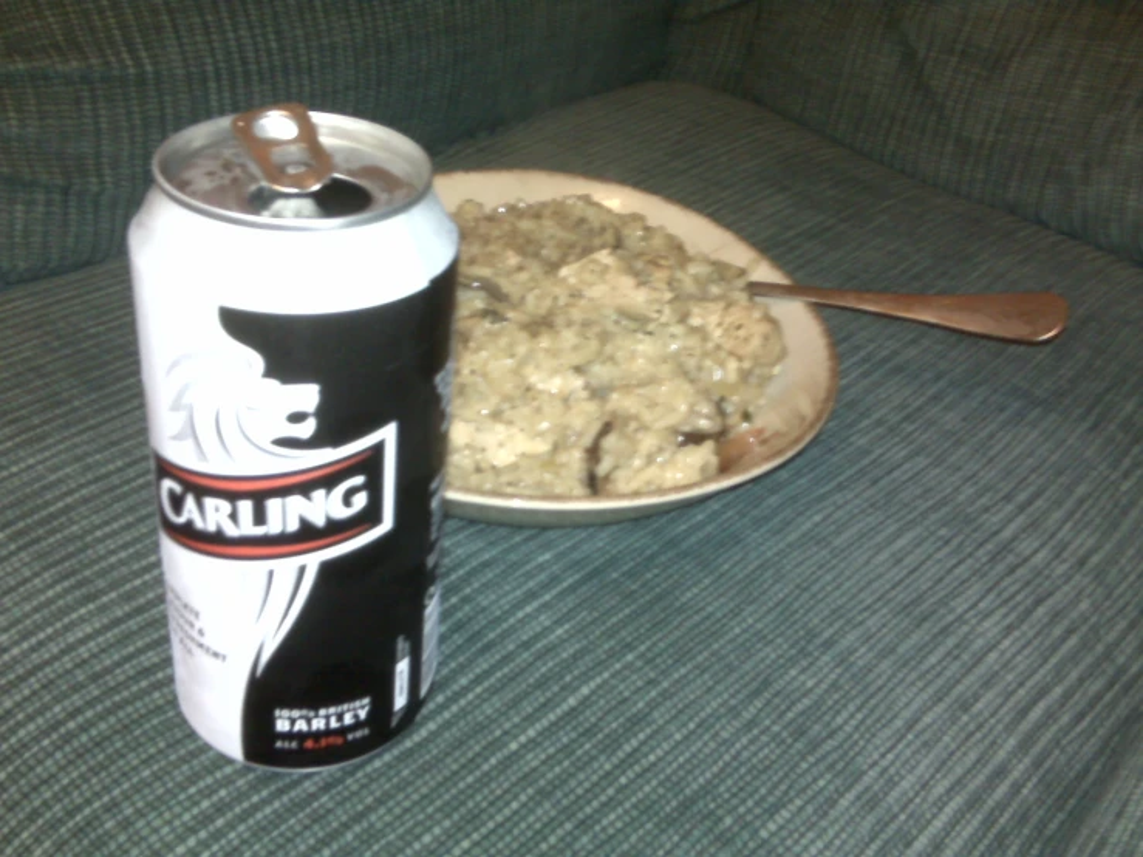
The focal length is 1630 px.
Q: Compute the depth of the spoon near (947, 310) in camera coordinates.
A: 0.527 m
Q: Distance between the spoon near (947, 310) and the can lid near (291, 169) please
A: 0.264 m
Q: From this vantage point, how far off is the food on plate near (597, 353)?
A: 0.472 m
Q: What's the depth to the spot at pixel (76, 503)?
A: 0.447 m
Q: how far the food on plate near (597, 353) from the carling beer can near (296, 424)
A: 0.153 m
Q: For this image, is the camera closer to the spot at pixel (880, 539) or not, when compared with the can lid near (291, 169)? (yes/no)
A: no
